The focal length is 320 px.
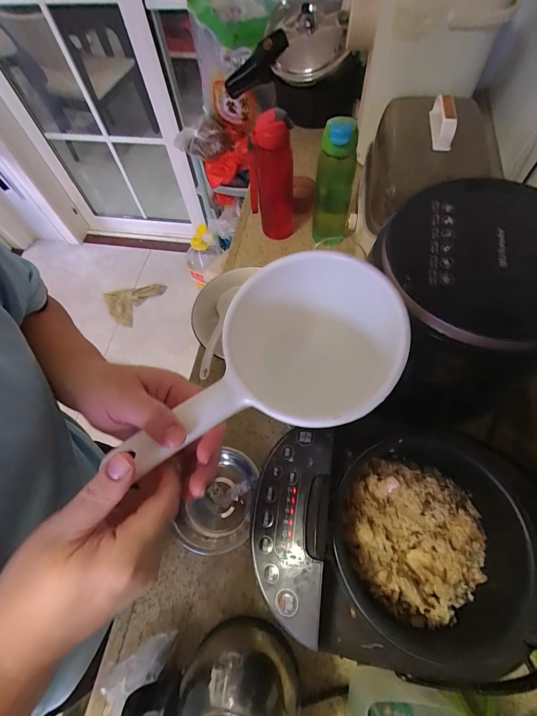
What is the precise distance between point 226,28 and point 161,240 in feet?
3.51

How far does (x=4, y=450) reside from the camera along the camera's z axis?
0.769 ft

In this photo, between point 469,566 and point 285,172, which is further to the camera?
point 285,172

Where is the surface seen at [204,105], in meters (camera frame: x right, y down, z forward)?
(-0.203, -0.806, 1.030)

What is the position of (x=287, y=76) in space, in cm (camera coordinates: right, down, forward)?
(4.4, -66.1, 75.9)

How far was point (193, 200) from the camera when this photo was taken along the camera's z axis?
1.53 metres

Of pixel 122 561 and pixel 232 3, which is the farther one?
pixel 232 3

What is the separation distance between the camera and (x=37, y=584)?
0.18m

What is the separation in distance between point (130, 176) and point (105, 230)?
1.173 feet

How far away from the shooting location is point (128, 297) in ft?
5.29

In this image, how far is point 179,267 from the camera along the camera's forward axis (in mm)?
1589

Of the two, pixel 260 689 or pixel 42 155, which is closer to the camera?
pixel 260 689

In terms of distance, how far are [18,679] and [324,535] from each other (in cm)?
25.3

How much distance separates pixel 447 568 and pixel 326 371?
265mm

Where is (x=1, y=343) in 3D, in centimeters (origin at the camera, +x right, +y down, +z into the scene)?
(-20.7, -1.1, 25.1)

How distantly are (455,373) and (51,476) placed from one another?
440 millimetres

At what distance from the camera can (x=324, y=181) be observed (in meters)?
0.63

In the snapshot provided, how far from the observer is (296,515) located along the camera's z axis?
0.34 meters

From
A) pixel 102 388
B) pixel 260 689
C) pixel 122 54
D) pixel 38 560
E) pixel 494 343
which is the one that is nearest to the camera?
pixel 38 560

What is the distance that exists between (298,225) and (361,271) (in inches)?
21.98

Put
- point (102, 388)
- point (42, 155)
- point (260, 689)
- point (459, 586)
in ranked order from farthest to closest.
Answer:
point (42, 155)
point (459, 586)
point (260, 689)
point (102, 388)

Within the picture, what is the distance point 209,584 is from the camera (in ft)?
1.54

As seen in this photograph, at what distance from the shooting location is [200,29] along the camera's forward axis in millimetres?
844
